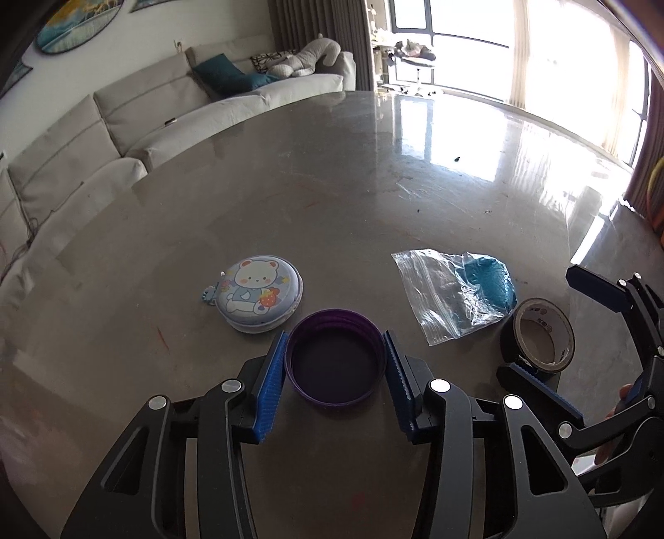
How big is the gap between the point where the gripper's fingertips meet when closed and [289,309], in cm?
3.4

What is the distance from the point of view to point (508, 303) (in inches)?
4.79

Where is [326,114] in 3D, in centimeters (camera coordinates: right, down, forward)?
(-1.3, -34.2, 45.7)

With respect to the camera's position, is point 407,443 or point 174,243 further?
point 174,243

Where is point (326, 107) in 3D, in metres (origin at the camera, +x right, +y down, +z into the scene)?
(-0.014, -0.412, 0.517)

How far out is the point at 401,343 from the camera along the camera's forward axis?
13.5 centimetres

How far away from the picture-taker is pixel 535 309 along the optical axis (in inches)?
4.74

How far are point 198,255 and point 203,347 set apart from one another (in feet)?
0.308

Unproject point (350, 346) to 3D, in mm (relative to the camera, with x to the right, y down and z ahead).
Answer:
(9, 34, 122)

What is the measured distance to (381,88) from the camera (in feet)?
8.485

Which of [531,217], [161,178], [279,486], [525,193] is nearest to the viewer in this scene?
[279,486]

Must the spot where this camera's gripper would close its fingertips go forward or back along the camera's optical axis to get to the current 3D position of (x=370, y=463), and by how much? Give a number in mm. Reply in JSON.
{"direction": "back", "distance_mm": 35}

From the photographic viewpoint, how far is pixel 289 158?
309 mm

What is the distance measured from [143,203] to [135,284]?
205 mm

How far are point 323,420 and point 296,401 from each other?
0.017 meters

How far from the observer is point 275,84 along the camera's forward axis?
1.188 metres

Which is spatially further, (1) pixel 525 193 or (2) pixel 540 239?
(1) pixel 525 193

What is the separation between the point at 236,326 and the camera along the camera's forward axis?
0.479ft

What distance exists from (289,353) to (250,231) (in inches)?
5.37

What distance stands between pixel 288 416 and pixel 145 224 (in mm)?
301

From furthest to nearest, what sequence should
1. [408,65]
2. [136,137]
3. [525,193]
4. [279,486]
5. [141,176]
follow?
[408,65], [136,137], [141,176], [525,193], [279,486]

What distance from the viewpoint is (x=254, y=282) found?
0.508 feet

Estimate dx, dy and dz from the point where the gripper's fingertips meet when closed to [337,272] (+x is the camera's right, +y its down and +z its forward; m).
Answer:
(0.004, -0.038, 0.042)

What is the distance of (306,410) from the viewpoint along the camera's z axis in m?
0.116

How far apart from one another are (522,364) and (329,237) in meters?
0.159

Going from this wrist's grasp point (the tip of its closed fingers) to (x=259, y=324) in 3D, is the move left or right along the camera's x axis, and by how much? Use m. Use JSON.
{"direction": "left", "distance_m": 0.042}

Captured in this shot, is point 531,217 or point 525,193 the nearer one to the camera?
point 531,217
